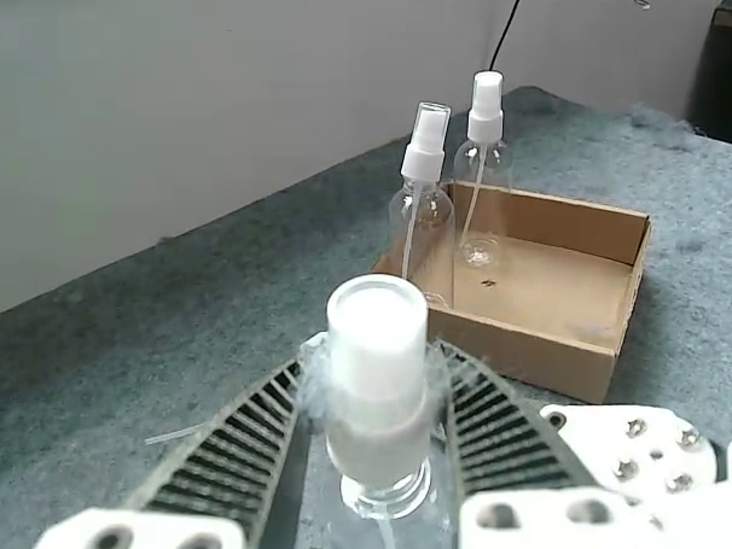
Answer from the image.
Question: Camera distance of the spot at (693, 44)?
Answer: About 96.9 cm

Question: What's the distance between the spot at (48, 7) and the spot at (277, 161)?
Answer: About 21.9 cm

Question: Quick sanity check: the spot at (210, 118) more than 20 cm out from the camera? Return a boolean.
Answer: True

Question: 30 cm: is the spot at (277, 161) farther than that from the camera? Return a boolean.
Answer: True

